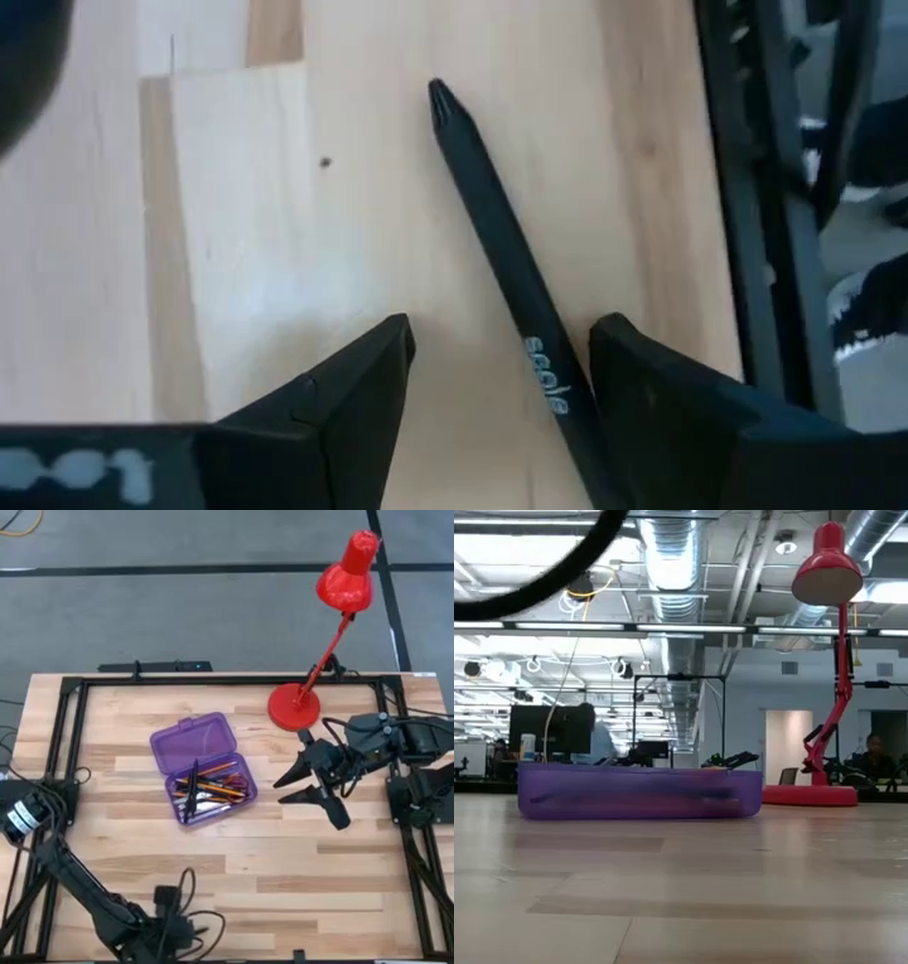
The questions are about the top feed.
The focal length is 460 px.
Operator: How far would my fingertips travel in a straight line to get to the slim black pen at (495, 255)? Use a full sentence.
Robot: From the end effector fingertips to the slim black pen at (495, 255) it is 3.6 centimeters.
